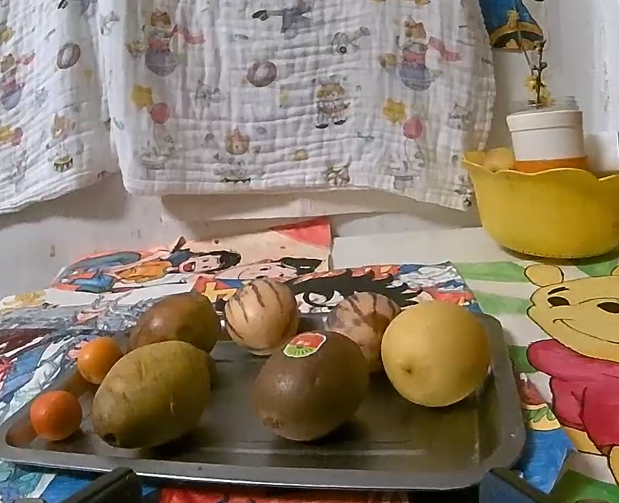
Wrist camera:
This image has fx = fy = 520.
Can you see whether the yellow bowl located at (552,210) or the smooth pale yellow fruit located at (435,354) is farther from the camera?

The yellow bowl

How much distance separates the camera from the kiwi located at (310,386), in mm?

Around 235mm

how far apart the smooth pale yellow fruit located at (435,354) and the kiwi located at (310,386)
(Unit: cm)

Around 6.3cm

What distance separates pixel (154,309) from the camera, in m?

Around 0.354m

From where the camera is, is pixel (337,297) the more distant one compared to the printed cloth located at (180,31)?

No

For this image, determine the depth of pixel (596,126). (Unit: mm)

Around 607mm

